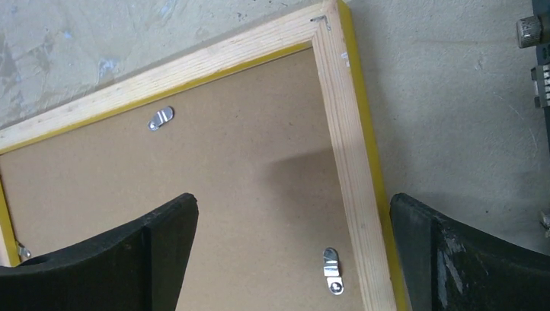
Please tell me the depth of pixel (206, 150) as seen from the camera.
Answer: 8.0 inches.
Tell me the distance from the viewpoint to pixel (304, 140).
Answer: 6.8 inches.
How much distance lies between pixel (155, 251) and pixel (46, 249), point to point?
Answer: 9.6 inches.
Pixel (262, 107) farther than pixel (155, 251) by?
Answer: 2.9 inches.
What's the distance between pixel (262, 107) and pixel (206, 150)?
Answer: 1.8 inches.
Can you tell how far pixel (107, 146) is from the camera?
Answer: 9.5 inches.
what is distance of pixel (249, 144) to the camera
Answer: 7.4 inches.
